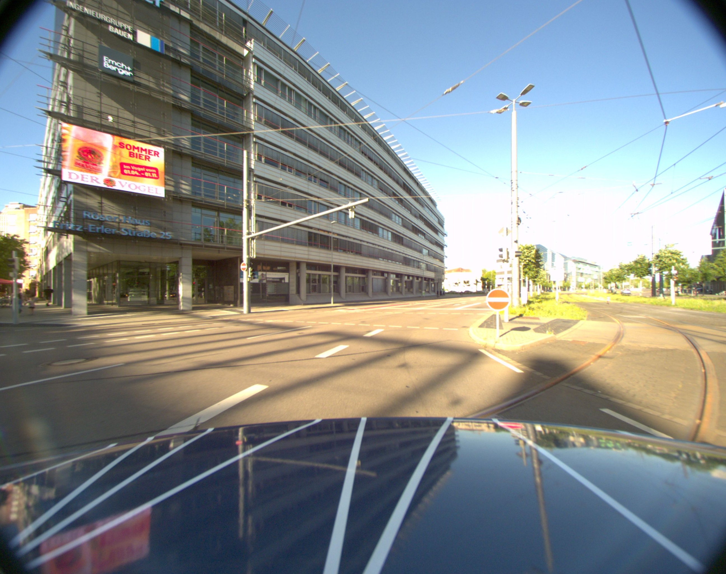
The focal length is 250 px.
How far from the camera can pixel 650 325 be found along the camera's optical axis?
9976mm

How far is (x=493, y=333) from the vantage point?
8.01 meters

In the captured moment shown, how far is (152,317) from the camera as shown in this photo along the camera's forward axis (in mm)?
15991

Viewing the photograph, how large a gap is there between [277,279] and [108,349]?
17.7 meters

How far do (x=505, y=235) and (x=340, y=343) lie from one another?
8.57 metres

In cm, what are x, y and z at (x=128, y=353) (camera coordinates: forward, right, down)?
(677, -628, 169)

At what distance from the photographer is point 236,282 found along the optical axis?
22334mm

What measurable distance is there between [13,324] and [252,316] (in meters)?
11.4

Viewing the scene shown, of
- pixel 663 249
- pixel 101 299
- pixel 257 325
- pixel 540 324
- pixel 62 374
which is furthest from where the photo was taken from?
pixel 663 249

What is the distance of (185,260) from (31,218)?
79.9 meters

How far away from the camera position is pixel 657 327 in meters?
9.63

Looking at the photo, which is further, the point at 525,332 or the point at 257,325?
the point at 257,325

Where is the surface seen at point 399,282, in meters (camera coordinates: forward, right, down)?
(45.65, 6.26, -1.41)

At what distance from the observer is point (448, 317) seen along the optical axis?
13849mm

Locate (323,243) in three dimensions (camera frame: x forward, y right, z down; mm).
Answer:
(26802, -4256, -4806)

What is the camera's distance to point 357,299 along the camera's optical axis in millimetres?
32129

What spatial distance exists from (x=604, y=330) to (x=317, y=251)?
22044mm

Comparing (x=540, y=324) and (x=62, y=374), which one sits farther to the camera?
(x=540, y=324)

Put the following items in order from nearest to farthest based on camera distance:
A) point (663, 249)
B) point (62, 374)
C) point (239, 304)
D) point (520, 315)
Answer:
1. point (62, 374)
2. point (520, 315)
3. point (239, 304)
4. point (663, 249)

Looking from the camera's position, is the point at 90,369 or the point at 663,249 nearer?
the point at 90,369

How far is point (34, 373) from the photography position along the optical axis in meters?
5.11

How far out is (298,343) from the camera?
769 centimetres

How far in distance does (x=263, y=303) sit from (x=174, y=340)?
50.6 ft
